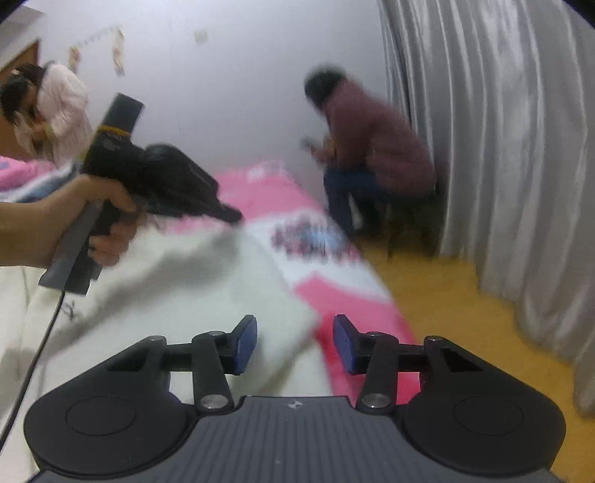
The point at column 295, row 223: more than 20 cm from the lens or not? yep
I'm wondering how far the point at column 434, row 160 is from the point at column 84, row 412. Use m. Best guess: 1.497 m.
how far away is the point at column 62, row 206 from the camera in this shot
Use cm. 17.2 cm, roughly.
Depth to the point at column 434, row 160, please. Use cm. It's about 122.9 cm away.
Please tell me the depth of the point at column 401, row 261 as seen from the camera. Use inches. 51.6 in from the camera.
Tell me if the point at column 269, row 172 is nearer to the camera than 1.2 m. yep
